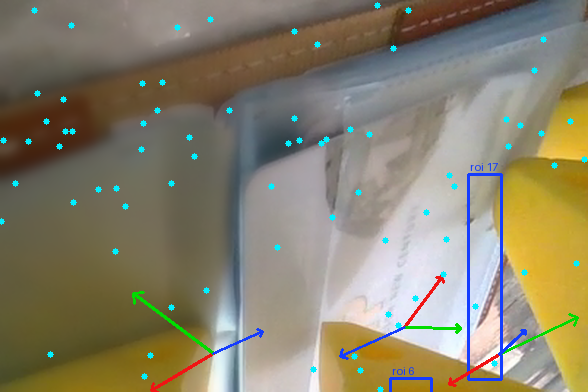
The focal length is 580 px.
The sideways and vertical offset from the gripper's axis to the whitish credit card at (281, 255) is 0.1 inches to the right and 0.8 inches up.
